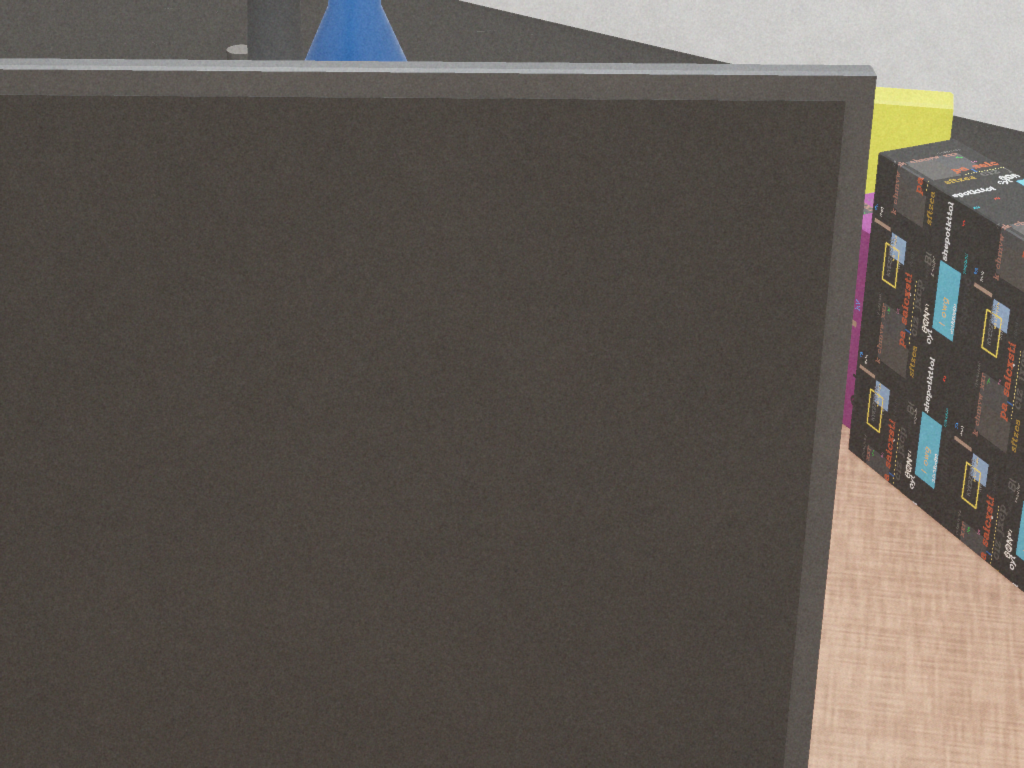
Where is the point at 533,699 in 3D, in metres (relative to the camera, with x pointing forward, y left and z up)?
(0.758, -0.008, -0.112)

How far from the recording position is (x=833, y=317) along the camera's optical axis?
0.690 meters

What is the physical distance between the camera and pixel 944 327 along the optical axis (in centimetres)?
118.6

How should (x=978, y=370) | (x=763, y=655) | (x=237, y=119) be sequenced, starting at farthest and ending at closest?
1. (x=978, y=370)
2. (x=763, y=655)
3. (x=237, y=119)

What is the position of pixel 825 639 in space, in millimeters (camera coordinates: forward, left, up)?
(1125, -165, -134)

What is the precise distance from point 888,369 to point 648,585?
1.782ft

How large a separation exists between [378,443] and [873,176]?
2.225 meters

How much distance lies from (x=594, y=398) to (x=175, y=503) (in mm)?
145

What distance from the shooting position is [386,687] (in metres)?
0.754

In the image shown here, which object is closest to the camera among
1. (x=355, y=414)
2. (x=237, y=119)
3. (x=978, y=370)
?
(x=237, y=119)

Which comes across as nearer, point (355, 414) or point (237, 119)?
point (237, 119)

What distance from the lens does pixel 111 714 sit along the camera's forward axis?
75.8 centimetres

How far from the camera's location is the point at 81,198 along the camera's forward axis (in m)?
0.665

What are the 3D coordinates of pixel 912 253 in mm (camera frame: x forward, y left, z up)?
(1201, -225, 73)

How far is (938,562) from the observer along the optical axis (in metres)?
1.193

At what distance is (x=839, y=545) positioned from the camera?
3.961 feet

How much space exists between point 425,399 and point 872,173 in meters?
2.225

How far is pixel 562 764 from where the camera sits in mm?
772

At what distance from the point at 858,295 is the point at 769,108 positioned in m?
0.646

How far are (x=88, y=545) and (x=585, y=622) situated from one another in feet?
0.565

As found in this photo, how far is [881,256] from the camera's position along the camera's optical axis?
4.034ft

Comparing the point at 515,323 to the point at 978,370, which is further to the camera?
the point at 978,370
